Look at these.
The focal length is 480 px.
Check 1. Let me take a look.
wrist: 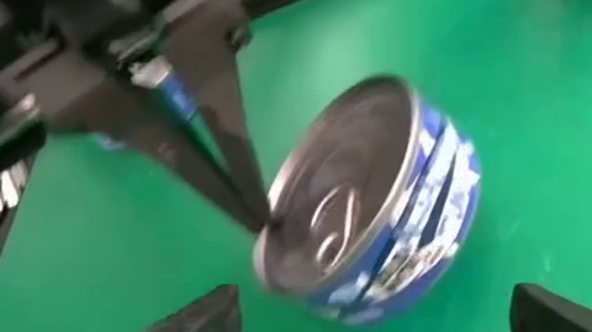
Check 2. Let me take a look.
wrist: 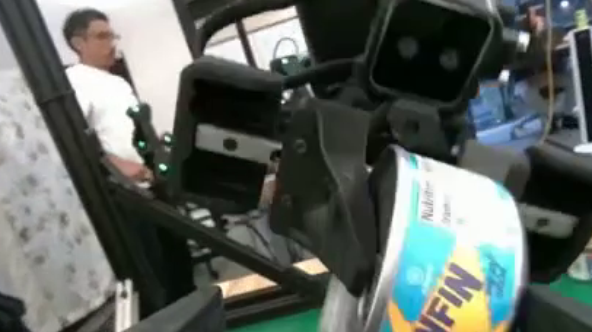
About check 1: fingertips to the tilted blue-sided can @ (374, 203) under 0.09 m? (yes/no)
Yes
